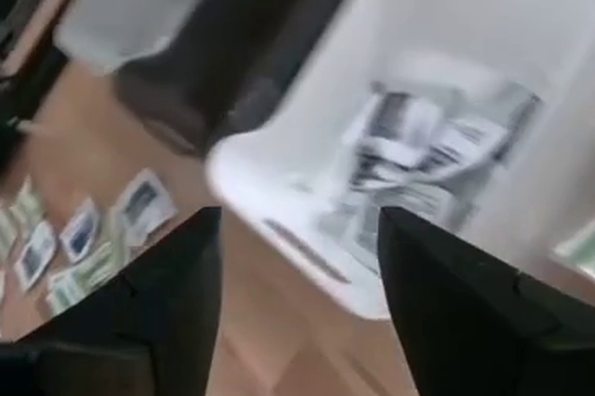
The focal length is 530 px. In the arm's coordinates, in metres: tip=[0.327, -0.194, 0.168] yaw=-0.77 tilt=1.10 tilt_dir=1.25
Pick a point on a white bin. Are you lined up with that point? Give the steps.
White bin: pixel (444, 152)
Spot straight below the gripper: (541, 348)
Offset right in the image ≈ -0.018 m
Offset up in the image ≈ 0.093 m
Image right, in the arm's axes = (cos(yaw), sin(yaw)) = (cos(-0.77), sin(-0.77)) = (0.718, -0.696)
Image up, in the arm's axes = (-sin(yaw), cos(yaw)) = (0.696, 0.718)
Move = offset right · image right + offset up · image up = -0.018 · (0.718, -0.696) + 0.093 · (0.696, 0.718) = (0.052, 0.079) m
Goal = tip + move = (0.327, -0.194) + (0.052, 0.079) = (0.379, -0.115) m
Length of the move = √(0.052² + 0.079²) = 0.095 m
Lined up (within 0.02 m)? 0.095 ≥ 0.02, so no
